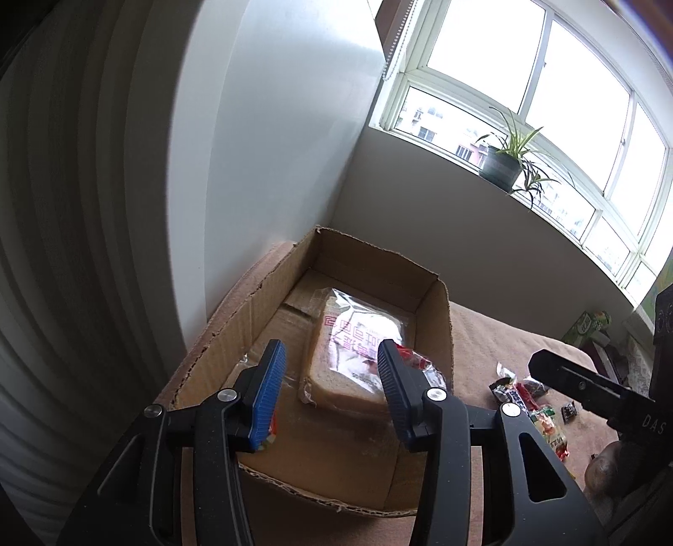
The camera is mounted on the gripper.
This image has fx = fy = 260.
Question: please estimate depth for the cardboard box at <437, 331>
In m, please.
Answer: 0.245 metres

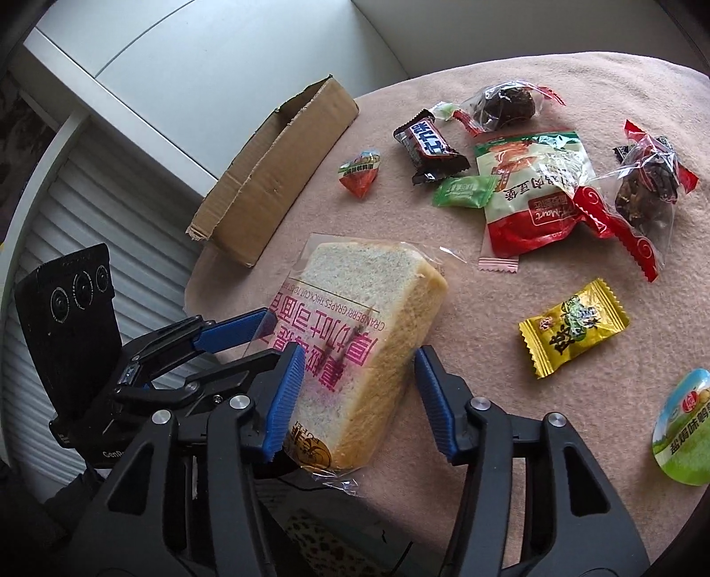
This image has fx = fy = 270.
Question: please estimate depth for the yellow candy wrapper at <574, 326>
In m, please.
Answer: 0.081 metres

